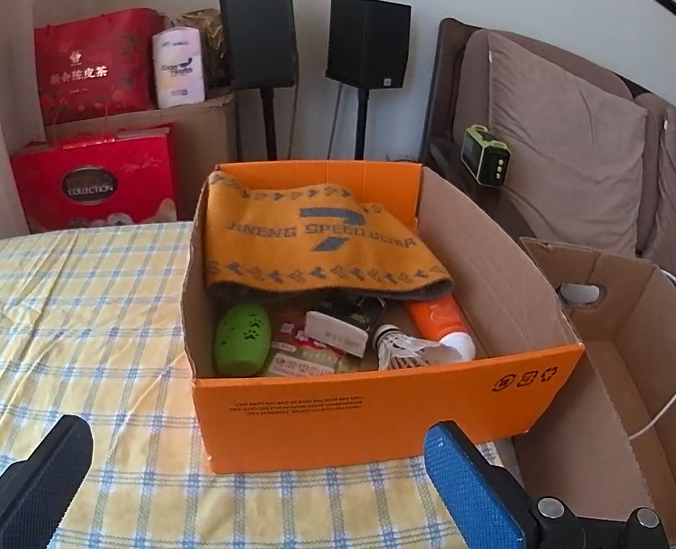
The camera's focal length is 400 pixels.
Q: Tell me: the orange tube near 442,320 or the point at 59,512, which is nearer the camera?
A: The point at 59,512.
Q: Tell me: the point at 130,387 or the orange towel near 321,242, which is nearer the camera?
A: The point at 130,387.
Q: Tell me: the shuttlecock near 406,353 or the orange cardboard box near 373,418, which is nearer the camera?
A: The orange cardboard box.
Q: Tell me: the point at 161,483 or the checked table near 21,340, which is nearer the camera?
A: The point at 161,483.
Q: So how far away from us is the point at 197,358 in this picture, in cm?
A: Approx. 23.0 centimetres.
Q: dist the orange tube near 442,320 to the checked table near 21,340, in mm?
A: Approx. 381 millimetres.
